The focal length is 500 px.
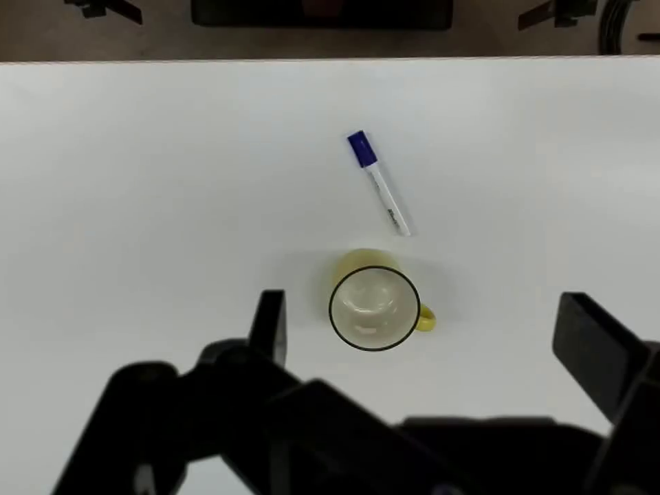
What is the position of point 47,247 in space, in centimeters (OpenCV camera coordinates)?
(-33.1, 0.0, 59.0)

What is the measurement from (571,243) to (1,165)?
0.66 m

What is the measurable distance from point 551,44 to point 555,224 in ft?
3.11

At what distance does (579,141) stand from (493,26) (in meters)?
0.89

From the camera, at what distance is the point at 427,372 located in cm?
64.6

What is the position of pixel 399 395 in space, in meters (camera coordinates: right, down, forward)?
(0.090, 0.193, 0.656)

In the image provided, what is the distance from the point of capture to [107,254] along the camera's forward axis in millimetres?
594

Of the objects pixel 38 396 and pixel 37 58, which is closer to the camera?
pixel 38 396

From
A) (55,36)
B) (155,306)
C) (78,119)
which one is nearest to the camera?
(78,119)

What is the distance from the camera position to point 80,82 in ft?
1.77

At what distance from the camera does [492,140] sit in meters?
0.56

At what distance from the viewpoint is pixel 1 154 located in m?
0.56

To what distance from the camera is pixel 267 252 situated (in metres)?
0.60

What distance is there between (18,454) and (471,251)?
64.7 centimetres

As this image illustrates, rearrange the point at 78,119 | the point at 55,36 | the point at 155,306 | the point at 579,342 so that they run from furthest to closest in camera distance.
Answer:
the point at 55,36 → the point at 155,306 → the point at 78,119 → the point at 579,342

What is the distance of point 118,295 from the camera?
0.61 metres

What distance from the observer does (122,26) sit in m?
1.31

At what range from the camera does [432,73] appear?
542mm

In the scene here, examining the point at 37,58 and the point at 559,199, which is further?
the point at 37,58

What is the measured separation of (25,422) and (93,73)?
1.494 ft

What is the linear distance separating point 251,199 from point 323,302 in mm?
153

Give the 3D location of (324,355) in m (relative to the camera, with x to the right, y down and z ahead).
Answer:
(-0.006, 0.136, 0.637)

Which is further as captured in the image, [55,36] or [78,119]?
[55,36]
